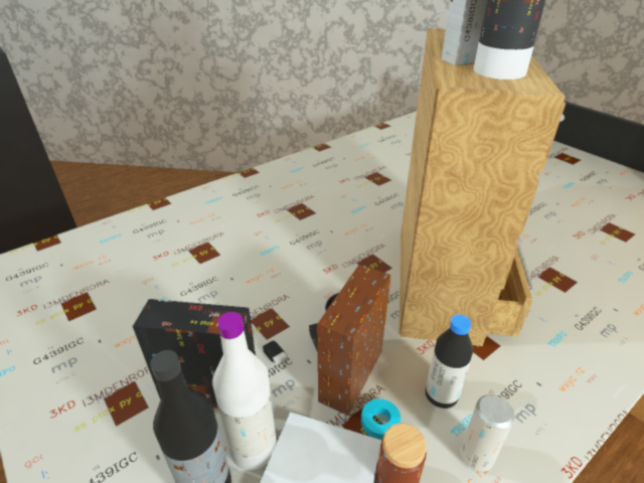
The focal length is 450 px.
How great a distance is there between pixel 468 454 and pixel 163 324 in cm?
50.8

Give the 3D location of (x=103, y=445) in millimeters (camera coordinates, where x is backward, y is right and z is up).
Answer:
(-739, -360, -335)

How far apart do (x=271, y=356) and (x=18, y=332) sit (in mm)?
536

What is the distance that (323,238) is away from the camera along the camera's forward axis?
118.3 centimetres

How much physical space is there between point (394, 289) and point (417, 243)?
28.1 cm

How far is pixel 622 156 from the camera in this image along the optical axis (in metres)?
1.493

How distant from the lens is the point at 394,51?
2.637 m

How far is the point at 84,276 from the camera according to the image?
42.09 inches

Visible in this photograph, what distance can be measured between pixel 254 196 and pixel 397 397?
765mm

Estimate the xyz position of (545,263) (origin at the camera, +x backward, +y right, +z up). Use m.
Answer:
(-1.103, 0.550, -0.053)

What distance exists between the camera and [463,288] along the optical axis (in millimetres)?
817

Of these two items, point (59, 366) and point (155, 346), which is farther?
point (59, 366)

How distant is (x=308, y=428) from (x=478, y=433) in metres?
0.264

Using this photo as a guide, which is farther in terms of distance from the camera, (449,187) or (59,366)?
(59,366)

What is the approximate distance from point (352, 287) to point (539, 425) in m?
0.400

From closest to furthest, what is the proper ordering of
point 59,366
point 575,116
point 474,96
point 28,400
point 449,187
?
point 474,96, point 449,187, point 28,400, point 59,366, point 575,116

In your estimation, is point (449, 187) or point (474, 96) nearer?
point (474, 96)

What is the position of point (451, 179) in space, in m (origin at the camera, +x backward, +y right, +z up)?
(-0.690, 0.199, 0.095)

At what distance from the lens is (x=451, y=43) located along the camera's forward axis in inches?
27.41

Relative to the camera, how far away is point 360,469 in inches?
26.82

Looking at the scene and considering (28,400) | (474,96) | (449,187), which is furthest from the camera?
(28,400)

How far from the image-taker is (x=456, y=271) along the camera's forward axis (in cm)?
79.5

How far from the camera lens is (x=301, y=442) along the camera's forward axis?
28.17 inches
